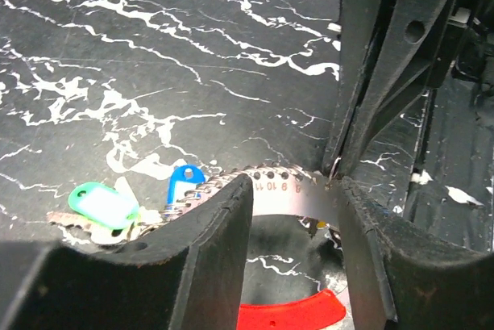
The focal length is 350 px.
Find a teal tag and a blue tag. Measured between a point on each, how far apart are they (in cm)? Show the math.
Teal tag: at (110, 208), depth ≈ 22.3 cm
Blue tag: at (188, 177), depth ≈ 24.0 cm
Difference in the image plane ≈ 4.9 cm
Depth difference = 24.0 - 22.3 = 1.7 cm
Straight-line distance = sqrt(difference in the image plane^2 + depth difference^2) = sqrt(4.9^2 + 1.7^2) = 5.2 cm
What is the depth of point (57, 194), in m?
0.229
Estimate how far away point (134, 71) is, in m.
0.289
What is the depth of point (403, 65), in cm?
15.9
